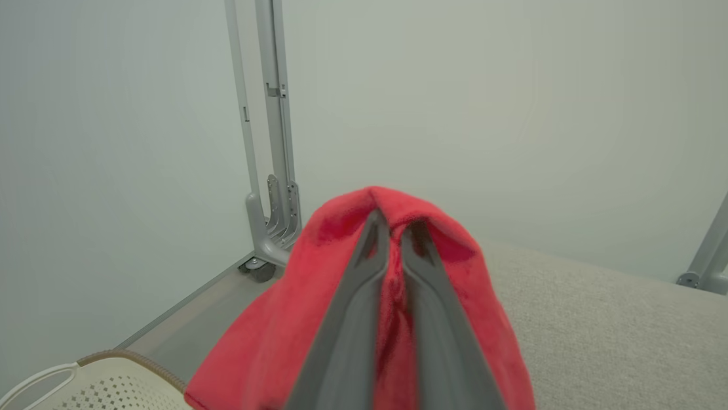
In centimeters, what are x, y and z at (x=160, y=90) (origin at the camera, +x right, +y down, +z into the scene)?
(-36.2, -20.4, 58.4)

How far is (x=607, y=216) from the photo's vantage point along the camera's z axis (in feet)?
2.01

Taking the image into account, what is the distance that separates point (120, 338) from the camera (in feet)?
2.05

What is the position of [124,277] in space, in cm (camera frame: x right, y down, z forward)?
(-44.3, 13.5, 60.9)

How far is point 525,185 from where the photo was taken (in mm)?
663

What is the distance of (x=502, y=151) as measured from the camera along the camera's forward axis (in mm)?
659

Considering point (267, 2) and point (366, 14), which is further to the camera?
point (267, 2)

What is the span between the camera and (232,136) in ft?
2.48

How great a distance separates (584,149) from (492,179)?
18.4 cm

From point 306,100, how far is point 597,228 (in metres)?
0.73

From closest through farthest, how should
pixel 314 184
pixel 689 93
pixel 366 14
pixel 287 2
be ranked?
1. pixel 689 93
2. pixel 366 14
3. pixel 287 2
4. pixel 314 184

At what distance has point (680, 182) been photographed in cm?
53.2

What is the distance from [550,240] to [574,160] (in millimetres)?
186

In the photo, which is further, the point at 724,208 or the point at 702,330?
the point at 724,208

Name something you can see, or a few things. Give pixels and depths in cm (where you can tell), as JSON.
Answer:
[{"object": "cream perforated laundry basket", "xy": [76, 401], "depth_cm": 50.5}, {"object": "red cloth", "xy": [273, 344]}]

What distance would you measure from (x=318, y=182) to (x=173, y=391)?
568 millimetres

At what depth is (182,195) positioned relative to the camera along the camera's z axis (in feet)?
2.22

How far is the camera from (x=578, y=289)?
34.8cm
